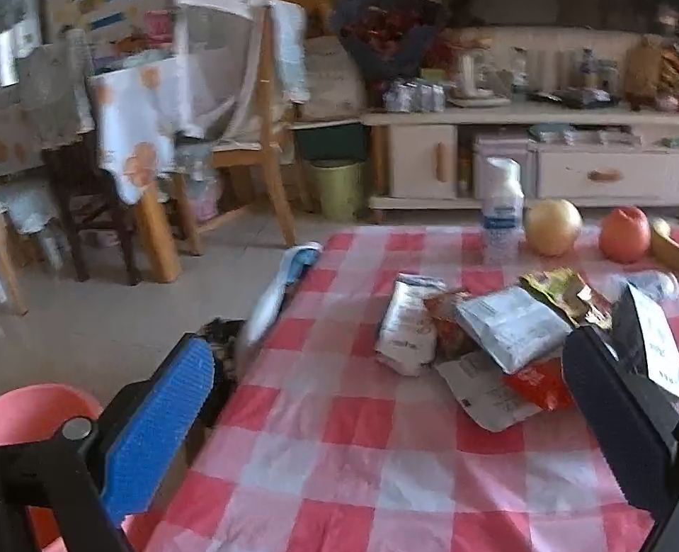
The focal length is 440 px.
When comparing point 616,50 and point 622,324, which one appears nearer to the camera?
point 622,324

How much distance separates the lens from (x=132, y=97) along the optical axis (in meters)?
1.201

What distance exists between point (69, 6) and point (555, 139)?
2723 mm

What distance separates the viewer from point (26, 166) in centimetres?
142.5

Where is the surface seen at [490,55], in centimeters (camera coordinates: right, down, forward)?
(60.4, -88.5, 151.8)

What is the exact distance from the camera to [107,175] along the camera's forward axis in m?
1.257

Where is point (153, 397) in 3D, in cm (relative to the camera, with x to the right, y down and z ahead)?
(-4.1, 2.8, 8.8)

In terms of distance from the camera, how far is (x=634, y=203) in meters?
1.386

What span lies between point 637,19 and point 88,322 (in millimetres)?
2467

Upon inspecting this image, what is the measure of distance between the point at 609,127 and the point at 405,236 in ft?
4.088

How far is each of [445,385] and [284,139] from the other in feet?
4.798

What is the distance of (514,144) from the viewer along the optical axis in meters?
1.414

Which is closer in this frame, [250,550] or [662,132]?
[250,550]

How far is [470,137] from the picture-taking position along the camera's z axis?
4.932 ft

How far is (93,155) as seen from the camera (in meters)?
1.188

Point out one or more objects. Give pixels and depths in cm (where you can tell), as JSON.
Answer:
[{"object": "banana", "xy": [677, 250], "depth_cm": 45.9}, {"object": "red apple", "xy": [625, 234], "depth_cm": 48.5}, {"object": "plastic bottle", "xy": [503, 204], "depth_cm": 50.5}, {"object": "red-and-white checked tablecloth", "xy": [394, 494], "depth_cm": 30.3}, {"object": "yellow apple", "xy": [553, 227], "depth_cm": 51.9}, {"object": "pink bin", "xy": [18, 431]}]

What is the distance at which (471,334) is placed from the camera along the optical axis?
0.377 metres

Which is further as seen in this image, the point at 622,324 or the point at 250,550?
the point at 622,324
